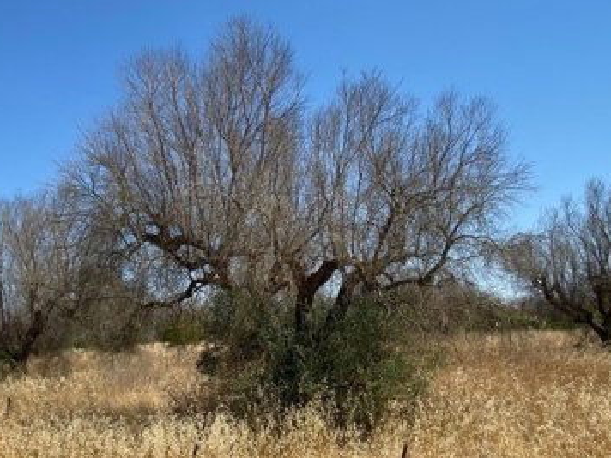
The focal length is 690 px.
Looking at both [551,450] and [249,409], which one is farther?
[249,409]

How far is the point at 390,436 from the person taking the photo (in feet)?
32.1

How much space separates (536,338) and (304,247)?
18209 mm

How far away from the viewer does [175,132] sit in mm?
15749

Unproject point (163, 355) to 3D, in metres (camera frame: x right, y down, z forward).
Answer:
(-5.44, 4.88, 26.25)

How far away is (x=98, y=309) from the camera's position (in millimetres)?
16725

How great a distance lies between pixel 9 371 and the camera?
3174cm

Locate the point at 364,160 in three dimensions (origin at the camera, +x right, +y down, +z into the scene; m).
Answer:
(1.30, -1.52, 15.61)

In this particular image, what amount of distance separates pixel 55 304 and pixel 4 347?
12.1m

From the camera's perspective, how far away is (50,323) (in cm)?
3255

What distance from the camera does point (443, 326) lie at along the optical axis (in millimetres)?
15878

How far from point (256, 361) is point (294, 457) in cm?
560

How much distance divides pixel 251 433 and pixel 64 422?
3.90 meters

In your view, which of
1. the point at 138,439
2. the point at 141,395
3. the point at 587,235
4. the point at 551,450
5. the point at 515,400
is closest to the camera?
the point at 551,450

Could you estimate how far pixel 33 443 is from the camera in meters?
8.61

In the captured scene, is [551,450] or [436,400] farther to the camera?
[436,400]

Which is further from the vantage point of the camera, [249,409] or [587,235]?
[587,235]

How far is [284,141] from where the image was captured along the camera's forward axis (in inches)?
621

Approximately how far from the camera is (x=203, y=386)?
14.9 meters

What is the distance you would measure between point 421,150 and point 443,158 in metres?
0.56

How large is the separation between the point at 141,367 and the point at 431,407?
13.5 m

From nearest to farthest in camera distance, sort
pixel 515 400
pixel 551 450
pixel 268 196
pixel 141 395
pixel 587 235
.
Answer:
pixel 551 450 → pixel 515 400 → pixel 268 196 → pixel 141 395 → pixel 587 235

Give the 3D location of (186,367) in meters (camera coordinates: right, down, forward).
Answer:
(-3.84, 4.47, 21.99)
